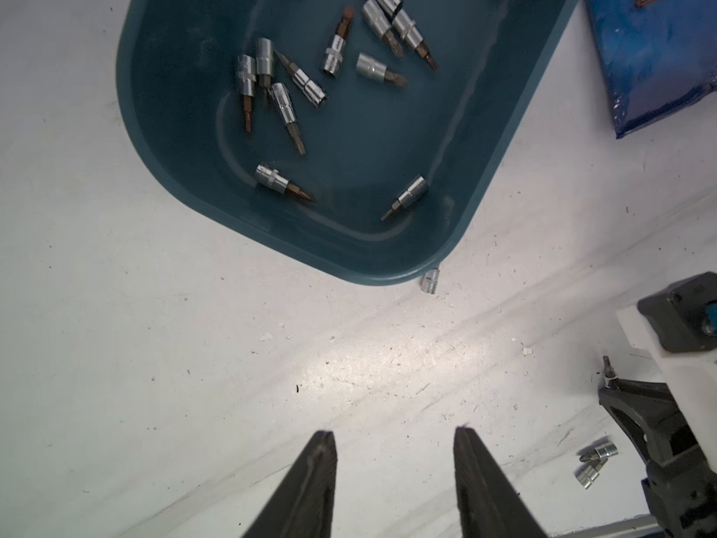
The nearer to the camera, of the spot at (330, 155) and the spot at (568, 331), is the spot at (330, 155).
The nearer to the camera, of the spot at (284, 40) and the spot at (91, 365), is the spot at (284, 40).
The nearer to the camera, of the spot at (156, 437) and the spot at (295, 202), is the spot at (295, 202).
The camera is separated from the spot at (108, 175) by 20 cm.
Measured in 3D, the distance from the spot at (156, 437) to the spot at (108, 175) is 17 cm.
